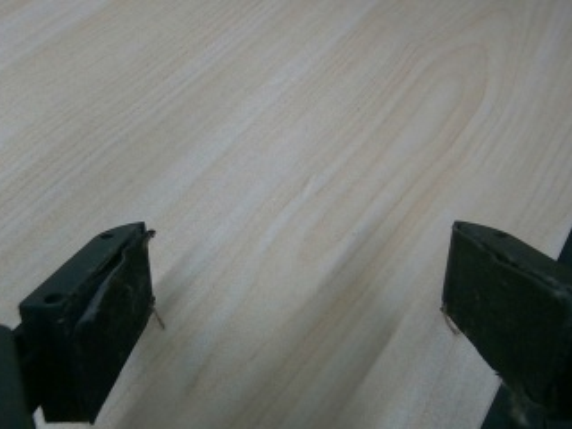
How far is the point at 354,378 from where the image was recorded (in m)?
0.11

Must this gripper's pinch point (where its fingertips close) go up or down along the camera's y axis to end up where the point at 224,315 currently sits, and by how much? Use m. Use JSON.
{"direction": "down", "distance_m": 0.022}

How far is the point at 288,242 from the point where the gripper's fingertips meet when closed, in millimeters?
12

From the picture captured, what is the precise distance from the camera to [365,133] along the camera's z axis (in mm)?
145

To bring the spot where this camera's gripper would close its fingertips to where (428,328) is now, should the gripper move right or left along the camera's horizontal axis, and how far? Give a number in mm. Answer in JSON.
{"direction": "right", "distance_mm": 39}

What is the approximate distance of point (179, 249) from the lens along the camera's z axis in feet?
0.39

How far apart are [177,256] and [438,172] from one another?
0.316ft

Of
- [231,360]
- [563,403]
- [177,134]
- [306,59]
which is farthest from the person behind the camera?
[306,59]

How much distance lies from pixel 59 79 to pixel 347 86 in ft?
0.35

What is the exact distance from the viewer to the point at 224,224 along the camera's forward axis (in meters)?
0.12

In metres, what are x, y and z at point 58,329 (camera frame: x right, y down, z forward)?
(-0.036, 0.018, 0.059)

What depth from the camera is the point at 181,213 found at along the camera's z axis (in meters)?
0.12

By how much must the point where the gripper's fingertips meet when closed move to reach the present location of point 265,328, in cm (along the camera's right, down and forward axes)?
(-1.0, 2.6, 0.0)

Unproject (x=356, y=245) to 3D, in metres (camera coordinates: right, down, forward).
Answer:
(0.023, 0.010, 0.128)

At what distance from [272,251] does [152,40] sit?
95 millimetres

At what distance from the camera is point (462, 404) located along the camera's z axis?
0.11 m

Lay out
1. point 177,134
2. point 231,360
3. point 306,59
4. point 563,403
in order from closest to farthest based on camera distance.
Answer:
point 563,403 → point 231,360 → point 177,134 → point 306,59

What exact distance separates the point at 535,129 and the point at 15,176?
0.19 metres

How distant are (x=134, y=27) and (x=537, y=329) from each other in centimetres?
16.0

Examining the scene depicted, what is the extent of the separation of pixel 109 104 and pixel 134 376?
9.1 cm

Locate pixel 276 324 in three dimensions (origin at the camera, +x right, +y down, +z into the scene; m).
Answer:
(-0.003, 0.033, 0.115)

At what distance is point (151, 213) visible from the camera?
0.12m

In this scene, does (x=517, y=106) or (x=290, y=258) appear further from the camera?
(x=517, y=106)

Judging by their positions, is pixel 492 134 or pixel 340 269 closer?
pixel 340 269

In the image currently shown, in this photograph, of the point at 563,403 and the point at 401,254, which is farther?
the point at 401,254

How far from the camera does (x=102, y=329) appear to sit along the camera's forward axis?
0.225 feet

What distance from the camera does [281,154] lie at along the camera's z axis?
13.7cm
